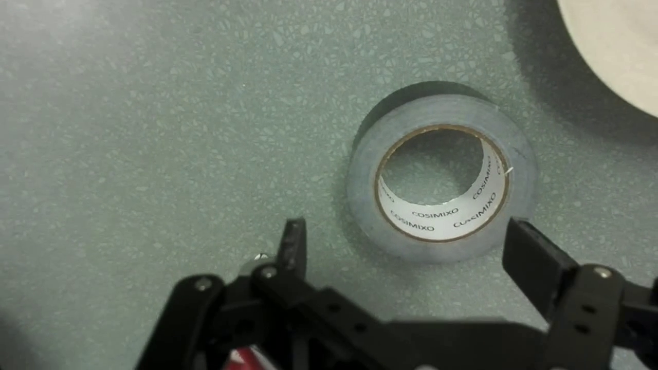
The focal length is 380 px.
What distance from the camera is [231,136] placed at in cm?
29.8

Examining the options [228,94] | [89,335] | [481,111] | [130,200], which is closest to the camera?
[481,111]

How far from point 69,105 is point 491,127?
31.7cm

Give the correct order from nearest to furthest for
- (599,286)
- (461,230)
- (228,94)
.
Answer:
(599,286), (461,230), (228,94)

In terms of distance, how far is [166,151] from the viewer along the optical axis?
31.1cm

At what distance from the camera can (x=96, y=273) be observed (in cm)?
37.6

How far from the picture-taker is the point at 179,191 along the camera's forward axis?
32.5cm

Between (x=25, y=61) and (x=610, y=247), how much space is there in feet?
1.575

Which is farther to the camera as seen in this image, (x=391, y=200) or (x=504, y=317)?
(x=504, y=317)

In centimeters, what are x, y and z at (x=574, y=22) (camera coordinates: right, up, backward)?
(13.6, 9.2, -21.1)

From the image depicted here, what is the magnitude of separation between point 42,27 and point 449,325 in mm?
341

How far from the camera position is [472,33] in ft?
0.813

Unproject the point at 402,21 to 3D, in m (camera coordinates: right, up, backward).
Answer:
(0.047, 0.109, -0.250)

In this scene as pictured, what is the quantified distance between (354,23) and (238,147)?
0.129m

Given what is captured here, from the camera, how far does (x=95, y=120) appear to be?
306 mm

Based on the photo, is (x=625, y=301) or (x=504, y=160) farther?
(x=504, y=160)

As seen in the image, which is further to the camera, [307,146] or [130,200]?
[130,200]

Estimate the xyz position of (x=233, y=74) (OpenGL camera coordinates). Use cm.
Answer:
(-7.2, 8.3, -27.8)

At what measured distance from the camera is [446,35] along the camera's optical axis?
250mm

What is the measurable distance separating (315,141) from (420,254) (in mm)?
115

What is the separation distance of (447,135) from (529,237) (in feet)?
0.487

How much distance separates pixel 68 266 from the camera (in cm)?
37.6

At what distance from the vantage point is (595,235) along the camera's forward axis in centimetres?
29.7
